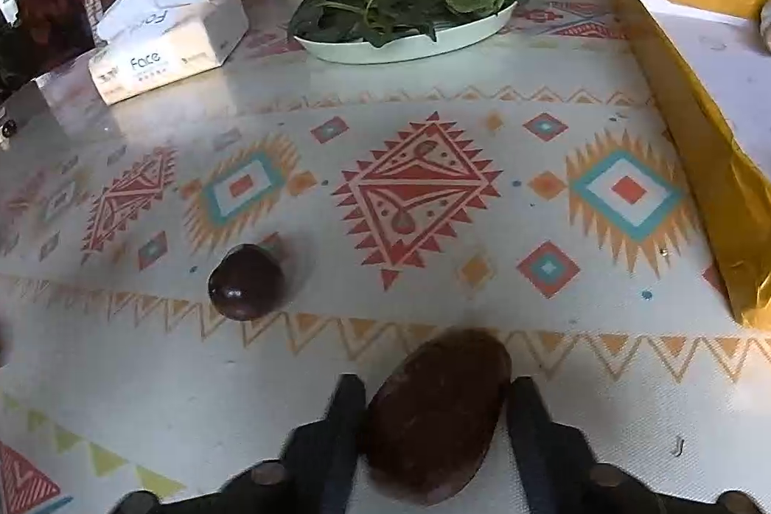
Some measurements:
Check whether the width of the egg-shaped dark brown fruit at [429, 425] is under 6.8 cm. yep
